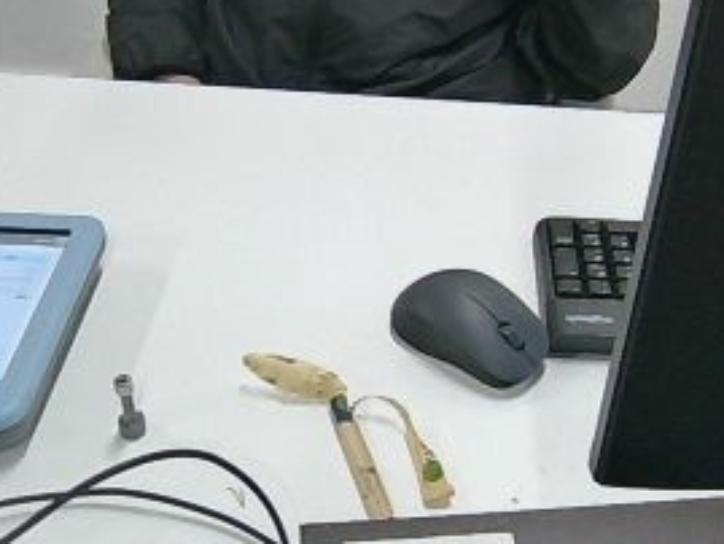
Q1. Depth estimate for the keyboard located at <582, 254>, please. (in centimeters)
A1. 83.9

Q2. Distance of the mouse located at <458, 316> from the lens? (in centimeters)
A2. 76.9

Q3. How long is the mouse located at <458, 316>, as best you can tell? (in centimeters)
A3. 9.7

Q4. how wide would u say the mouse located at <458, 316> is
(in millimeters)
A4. 62

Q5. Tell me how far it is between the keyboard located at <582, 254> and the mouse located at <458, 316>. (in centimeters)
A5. 12.1

